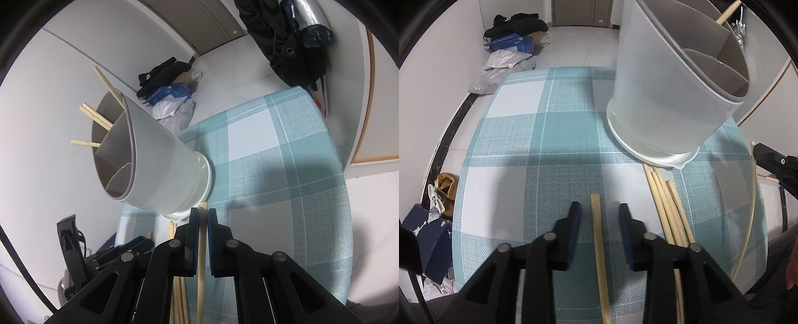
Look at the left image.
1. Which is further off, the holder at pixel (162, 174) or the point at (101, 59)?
The point at (101, 59).
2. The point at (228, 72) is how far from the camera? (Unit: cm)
About 116.6 cm.
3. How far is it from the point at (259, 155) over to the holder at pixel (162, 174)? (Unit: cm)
About 12.1 cm.
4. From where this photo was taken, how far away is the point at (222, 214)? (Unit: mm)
About 183 mm.
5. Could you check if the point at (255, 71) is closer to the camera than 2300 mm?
Yes.
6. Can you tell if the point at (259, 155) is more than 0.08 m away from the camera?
Yes.
